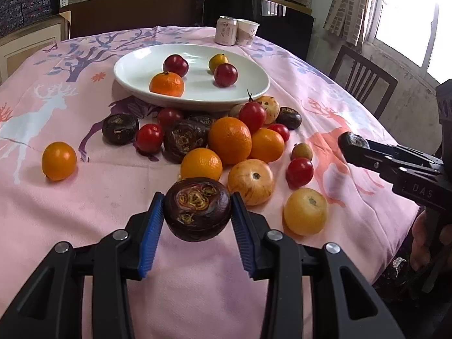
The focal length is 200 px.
The white oval plate at pixel x=137, y=67, compared to the paper cup at pixel x=247, y=28, appears on the left side in the image.
the white oval plate at pixel x=137, y=67 is the destination; in depth from the camera, the dark purple fruit at pixel x=196, y=204 goes farther
toward the white oval plate at pixel x=137, y=67, the camera-relative depth direction for the paper cup at pixel x=247, y=28: closer
The dark purple fruit at pixel x=196, y=204 is the target; the vertical direction the paper cup at pixel x=247, y=28 needs to travel in the image is down.
toward the dark chestnut at pixel x=186, y=136, the camera-relative depth direction for the white oval plate at pixel x=137, y=67: closer
The answer for where the dark purple fruit at pixel x=196, y=204 is vertically in the image relative to the white oval plate at pixel x=137, y=67 is down.
